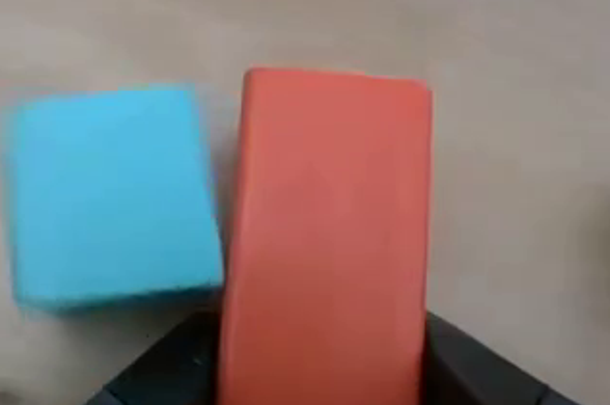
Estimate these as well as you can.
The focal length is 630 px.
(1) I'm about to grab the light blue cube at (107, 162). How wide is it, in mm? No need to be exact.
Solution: Around 27 mm across.
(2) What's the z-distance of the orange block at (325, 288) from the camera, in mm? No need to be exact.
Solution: About 88 mm.
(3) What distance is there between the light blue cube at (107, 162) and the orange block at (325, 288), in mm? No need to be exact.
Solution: roughly 35 mm
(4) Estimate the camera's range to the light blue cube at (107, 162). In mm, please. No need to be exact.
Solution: It's about 85 mm away.
